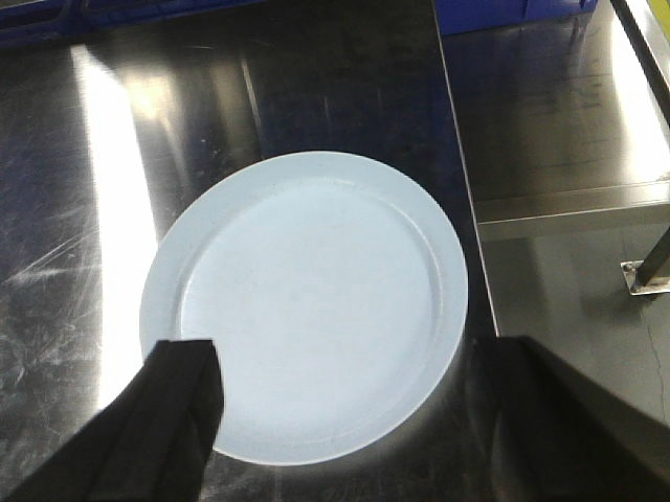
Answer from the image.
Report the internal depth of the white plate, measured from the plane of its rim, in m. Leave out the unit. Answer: 0.013
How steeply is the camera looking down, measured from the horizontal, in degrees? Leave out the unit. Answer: 59
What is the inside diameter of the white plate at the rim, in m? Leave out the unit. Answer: 0.170
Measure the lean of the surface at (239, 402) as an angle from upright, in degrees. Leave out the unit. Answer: 81
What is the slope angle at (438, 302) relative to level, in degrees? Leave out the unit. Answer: 23
